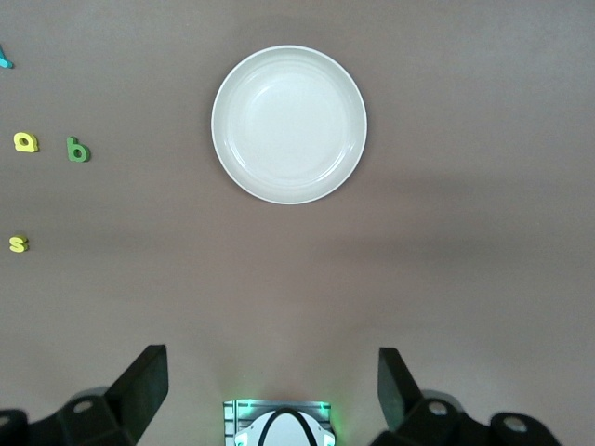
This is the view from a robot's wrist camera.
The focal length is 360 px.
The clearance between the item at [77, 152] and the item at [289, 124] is 17.3 centimetres.
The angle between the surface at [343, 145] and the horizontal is 21 deg.
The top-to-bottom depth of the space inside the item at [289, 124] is 1.7 centimetres.
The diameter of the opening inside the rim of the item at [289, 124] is 18.7 centimetres.
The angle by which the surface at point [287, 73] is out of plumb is 81 deg.
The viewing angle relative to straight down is 20 deg.
